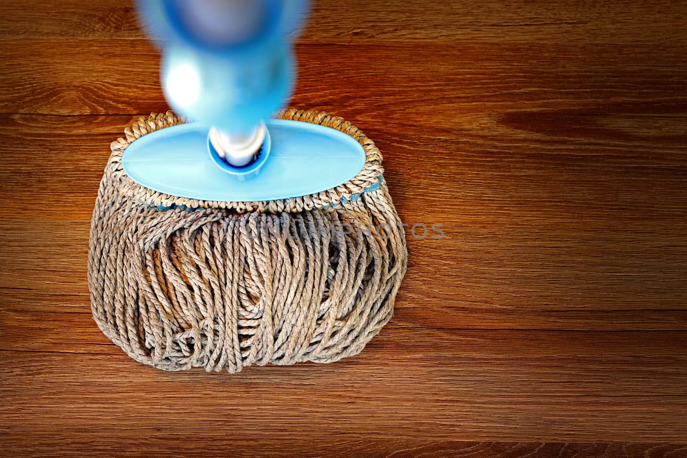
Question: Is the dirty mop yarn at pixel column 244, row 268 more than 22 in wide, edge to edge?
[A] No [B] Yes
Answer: A

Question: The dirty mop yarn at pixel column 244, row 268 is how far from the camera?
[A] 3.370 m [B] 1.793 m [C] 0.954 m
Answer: C

